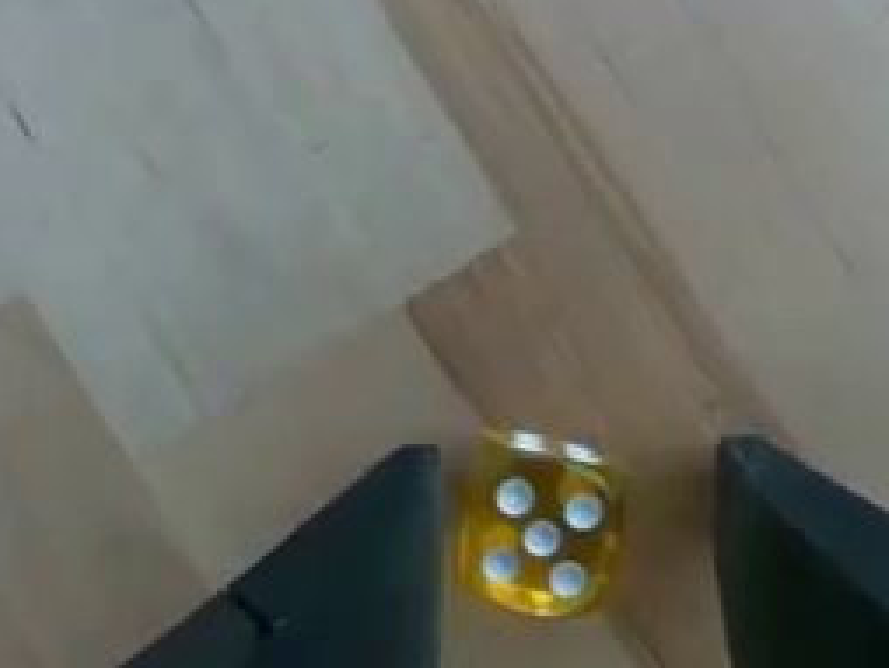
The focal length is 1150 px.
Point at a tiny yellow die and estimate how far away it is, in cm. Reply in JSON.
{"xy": [540, 515], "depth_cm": 10.4}
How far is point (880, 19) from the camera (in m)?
0.109
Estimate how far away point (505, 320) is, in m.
0.109
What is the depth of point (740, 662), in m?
0.097
